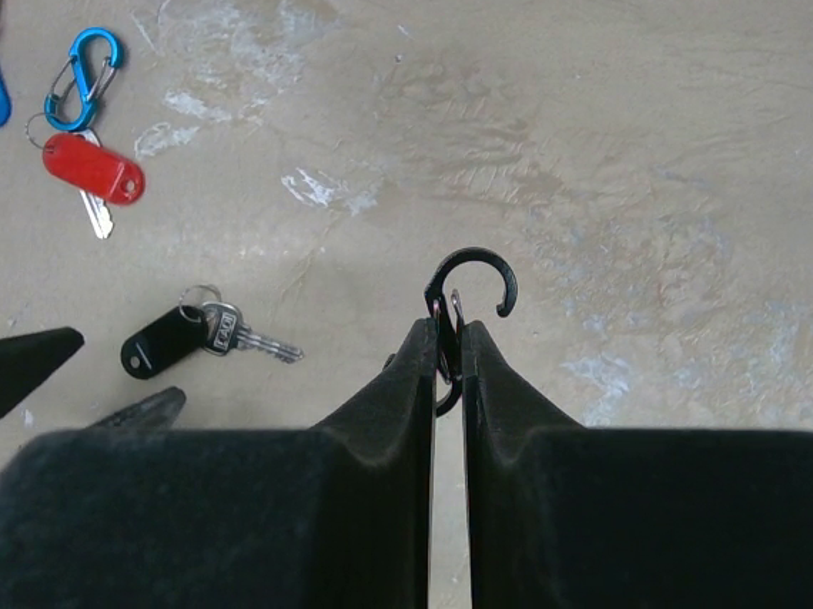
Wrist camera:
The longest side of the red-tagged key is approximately 5 centimetres.
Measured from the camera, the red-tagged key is 26 centimetres away.
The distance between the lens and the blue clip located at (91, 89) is 26 centimetres.
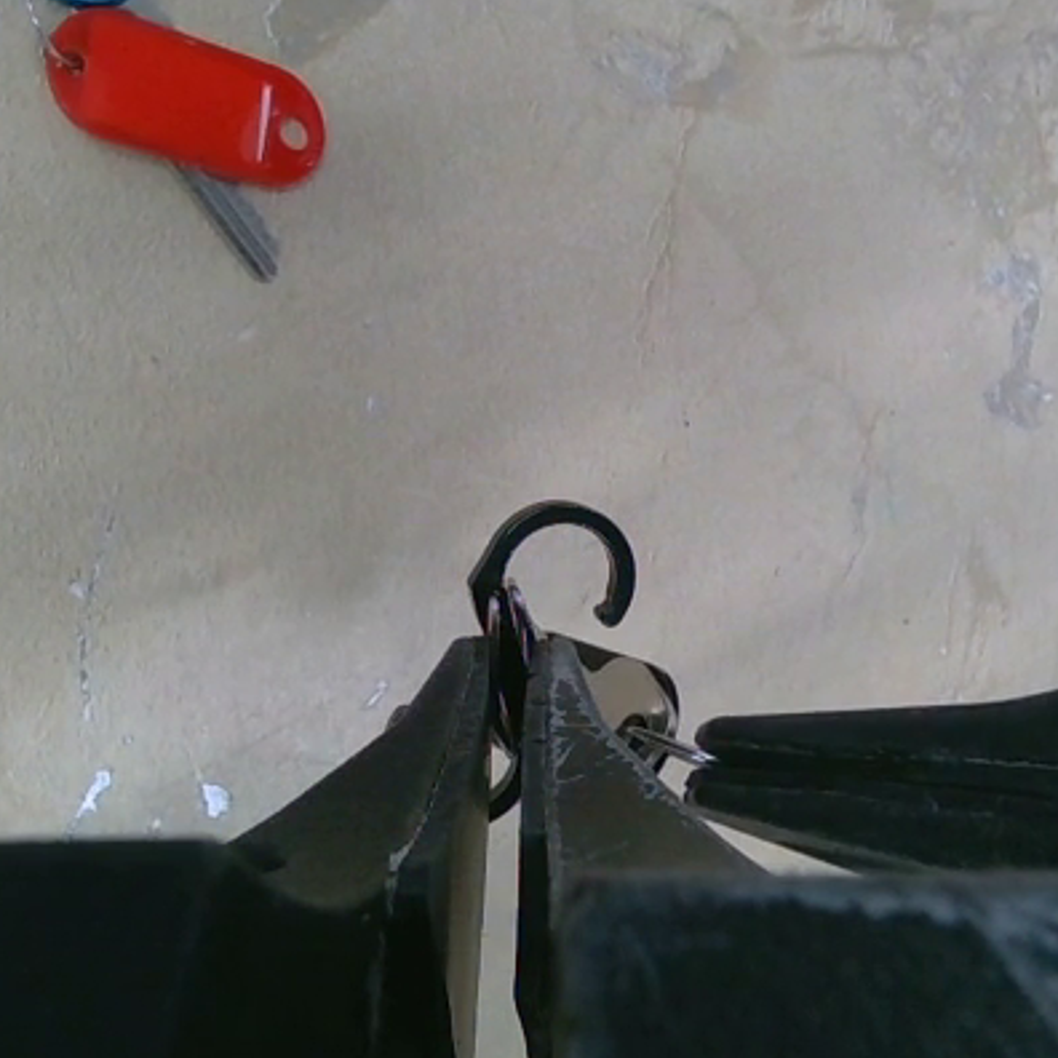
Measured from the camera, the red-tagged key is 18 centimetres away.
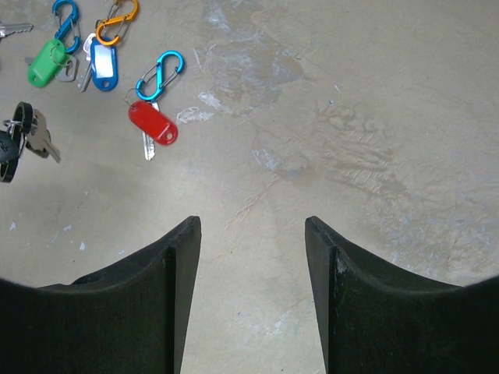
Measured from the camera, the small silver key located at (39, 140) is 19 centimetres away.
